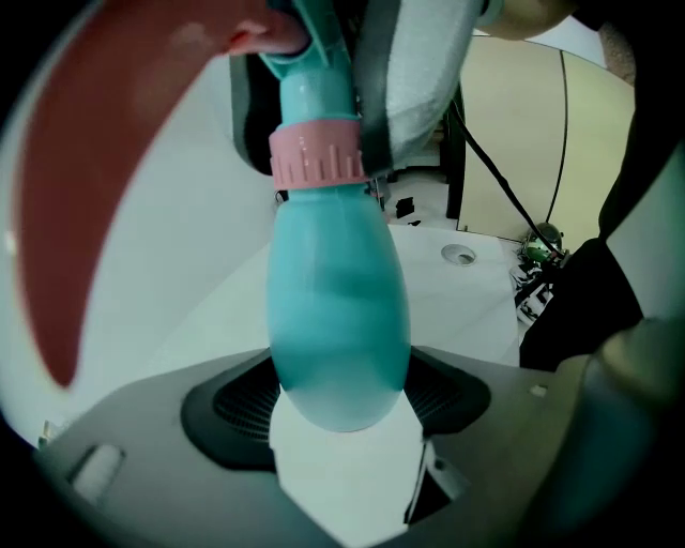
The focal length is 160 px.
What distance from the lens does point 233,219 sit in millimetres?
942

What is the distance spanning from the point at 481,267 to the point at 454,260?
4.9 cm

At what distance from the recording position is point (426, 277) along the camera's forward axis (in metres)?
0.24

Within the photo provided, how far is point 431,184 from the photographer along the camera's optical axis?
8.710 ft

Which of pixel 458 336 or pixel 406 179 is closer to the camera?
pixel 458 336

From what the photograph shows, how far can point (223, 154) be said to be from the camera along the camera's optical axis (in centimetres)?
75.7

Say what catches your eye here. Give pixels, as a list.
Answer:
- spray bottle [340,322]
- ribbed pink collar [316,166]

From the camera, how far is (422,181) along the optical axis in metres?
2.85

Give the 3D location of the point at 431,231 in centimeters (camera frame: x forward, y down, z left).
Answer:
(33.4, -8.7, -20.2)

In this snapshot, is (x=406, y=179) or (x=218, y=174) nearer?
(x=218, y=174)

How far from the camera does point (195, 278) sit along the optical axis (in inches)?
31.26

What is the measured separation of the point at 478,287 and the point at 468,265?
50 millimetres

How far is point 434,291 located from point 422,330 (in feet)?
0.22

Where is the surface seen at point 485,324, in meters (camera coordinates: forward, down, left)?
(0.164, 0.071, -0.185)

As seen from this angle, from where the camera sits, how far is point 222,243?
90.7cm

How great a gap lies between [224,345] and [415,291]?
0.33 m

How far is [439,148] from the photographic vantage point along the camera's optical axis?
108.32 inches

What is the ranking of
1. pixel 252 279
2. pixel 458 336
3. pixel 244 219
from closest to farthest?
pixel 458 336
pixel 252 279
pixel 244 219
